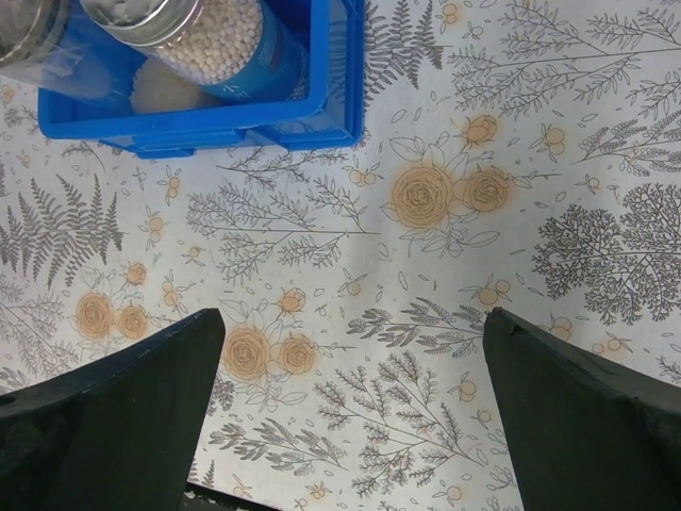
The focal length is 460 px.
> Who's closer to the camera, the spot at (383, 368) or the spot at (161, 345)?
A) the spot at (383, 368) B) the spot at (161, 345)
B
> Can you tell if the spot at (73, 320) is more than 30 centimetres away from the camera?
A) No B) Yes
B
> depth of the spot at (419, 62)
A) 15.4 centimetres B) 30.7 centimetres
B
